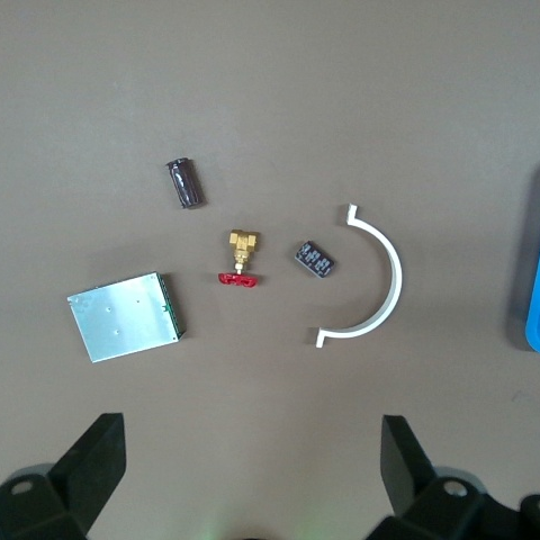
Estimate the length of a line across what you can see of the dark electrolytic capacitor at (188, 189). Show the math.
True size: about 6.4 cm
Edge pixels: (177, 159), (195, 206)
Size in the image = sqrt((195 - 177)^2 + (206 - 159)^2) = 50 px
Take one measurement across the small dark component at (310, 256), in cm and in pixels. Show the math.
True size: about 4.9 cm
Edge pixels: (300, 248), (329, 271)
Size in the image = sqrt((329 - 300)^2 + (271 - 248)^2) = 37 px
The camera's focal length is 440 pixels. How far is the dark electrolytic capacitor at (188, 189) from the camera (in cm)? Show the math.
Distance = focal length * true size / size in the image = 440 * 6.4 / 50 = 56.3 cm
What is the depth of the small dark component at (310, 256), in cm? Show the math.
Distance = focal length * true size / size in the image = 440 * 4.9 / 37 = 58.3 cm
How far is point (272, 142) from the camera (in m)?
0.57
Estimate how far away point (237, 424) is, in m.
0.65
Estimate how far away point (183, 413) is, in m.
0.65
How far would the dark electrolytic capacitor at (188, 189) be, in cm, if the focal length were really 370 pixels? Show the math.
Distance = focal length * true size / size in the image = 370 * 6.4 / 50 = 47.4 cm
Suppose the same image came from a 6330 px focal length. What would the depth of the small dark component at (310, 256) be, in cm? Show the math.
Distance = focal length * true size / size in the image = 6330 * 4.9 / 37 = 838.3 cm
